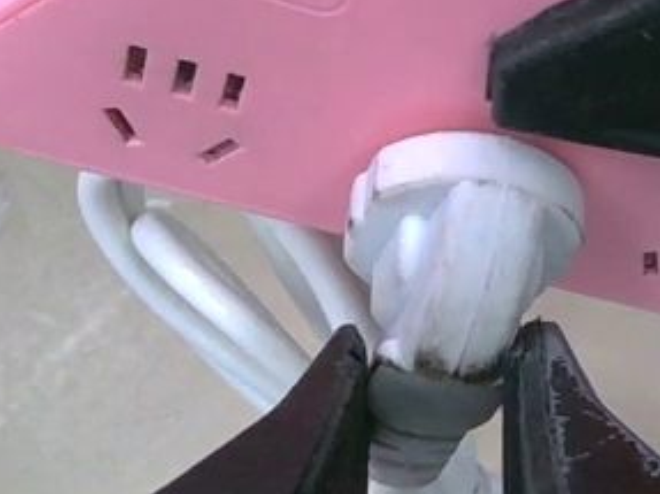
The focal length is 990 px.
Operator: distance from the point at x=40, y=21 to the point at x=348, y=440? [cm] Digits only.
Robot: 6.0
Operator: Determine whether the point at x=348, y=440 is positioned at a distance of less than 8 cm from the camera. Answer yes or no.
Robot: No
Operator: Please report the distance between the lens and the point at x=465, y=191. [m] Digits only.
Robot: 0.125
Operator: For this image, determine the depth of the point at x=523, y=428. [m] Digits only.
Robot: 0.111
